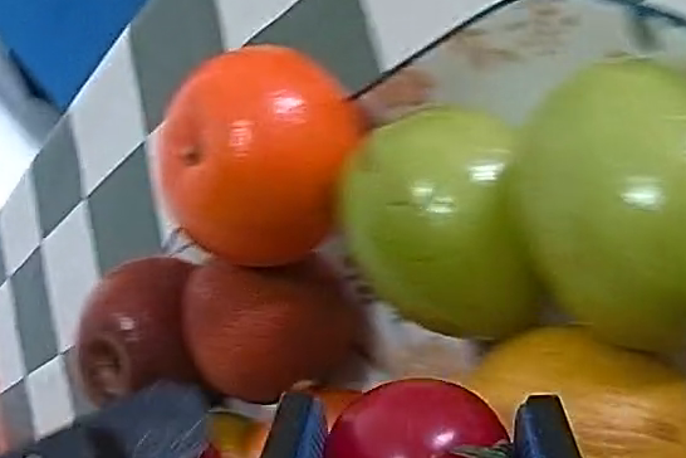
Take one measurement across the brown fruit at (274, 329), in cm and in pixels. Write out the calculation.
Real span ≈ 5.7 cm
Opposite edges: (184, 333), (362, 326)
Apparent span = √((362 − 184)² + (333 − 326)²) = 178 px
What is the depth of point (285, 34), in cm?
29.9
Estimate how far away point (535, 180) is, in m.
0.157
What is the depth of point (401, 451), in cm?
11.0
